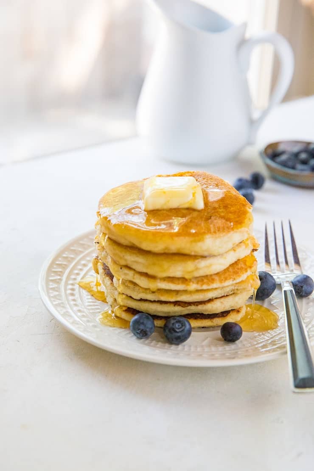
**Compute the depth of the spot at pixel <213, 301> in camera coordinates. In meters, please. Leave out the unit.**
0.523

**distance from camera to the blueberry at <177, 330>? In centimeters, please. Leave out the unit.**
50.1

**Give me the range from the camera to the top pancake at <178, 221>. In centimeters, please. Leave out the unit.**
51.4

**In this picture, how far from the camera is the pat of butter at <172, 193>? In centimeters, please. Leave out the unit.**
52.4

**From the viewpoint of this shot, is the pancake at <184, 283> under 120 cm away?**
Yes.

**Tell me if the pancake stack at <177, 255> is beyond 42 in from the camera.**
No.

